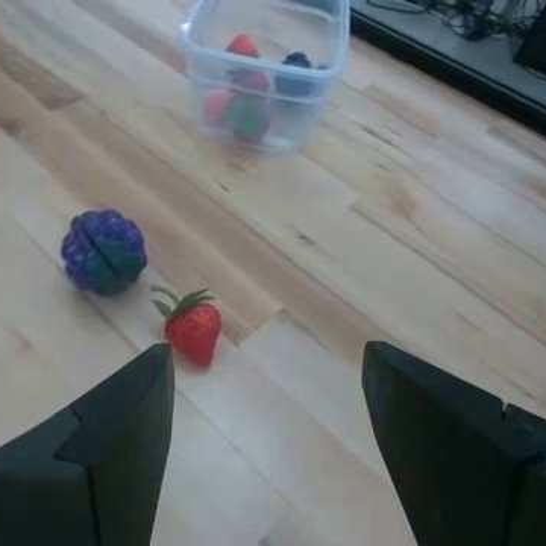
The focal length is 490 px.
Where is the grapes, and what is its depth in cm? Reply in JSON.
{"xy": [103, 251], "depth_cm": 27.4}
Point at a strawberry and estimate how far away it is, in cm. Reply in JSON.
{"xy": [193, 329], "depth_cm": 26.9}
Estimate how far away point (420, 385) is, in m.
0.080
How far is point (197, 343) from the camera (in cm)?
27.1
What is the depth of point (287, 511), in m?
0.241
